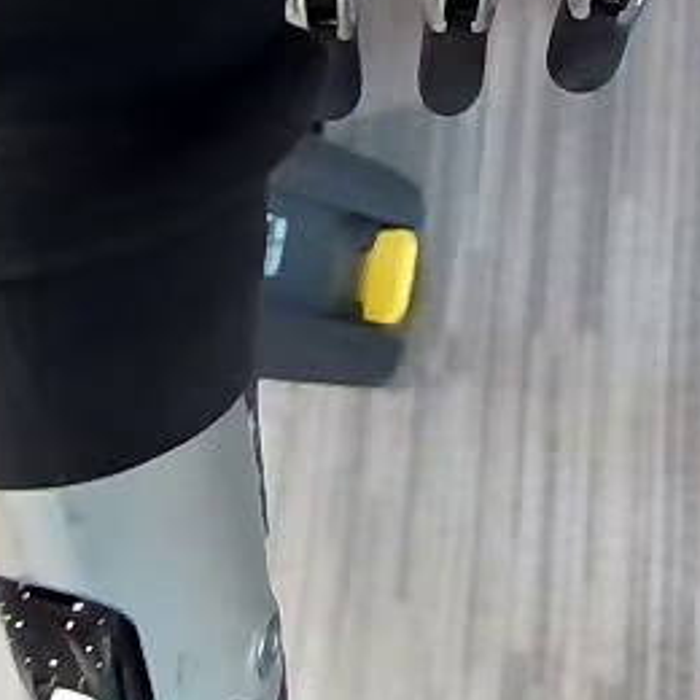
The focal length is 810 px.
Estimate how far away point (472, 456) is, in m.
0.875
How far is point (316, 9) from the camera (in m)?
0.149
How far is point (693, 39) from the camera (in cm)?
75.6
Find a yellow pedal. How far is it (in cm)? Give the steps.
Pixel: (389, 265)
Opposite edges: (390, 230), (390, 324)
Apparent size = 324 - 230 = 94 px
Physical size ≈ 11.8 cm
Depth = focal length * physical size / apparent size = 810 * 11.8 / 94 = 101.7 cm
